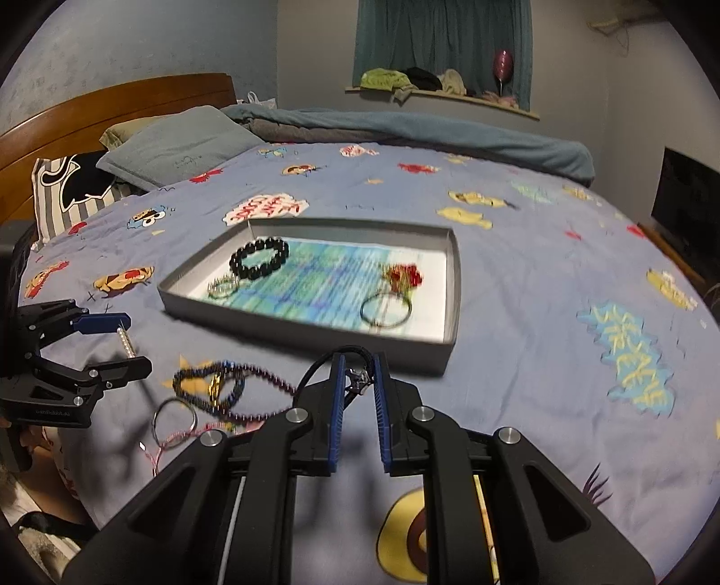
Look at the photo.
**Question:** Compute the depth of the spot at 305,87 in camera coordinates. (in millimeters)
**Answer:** about 1912 millimeters

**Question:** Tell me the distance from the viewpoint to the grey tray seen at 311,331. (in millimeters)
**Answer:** about 196 millimeters

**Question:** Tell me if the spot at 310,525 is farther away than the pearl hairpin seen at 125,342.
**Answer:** no

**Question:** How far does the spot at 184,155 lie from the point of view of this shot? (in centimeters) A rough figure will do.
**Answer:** about 75 centimeters

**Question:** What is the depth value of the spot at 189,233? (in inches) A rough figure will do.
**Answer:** about 16 inches

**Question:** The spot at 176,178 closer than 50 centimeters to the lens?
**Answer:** no

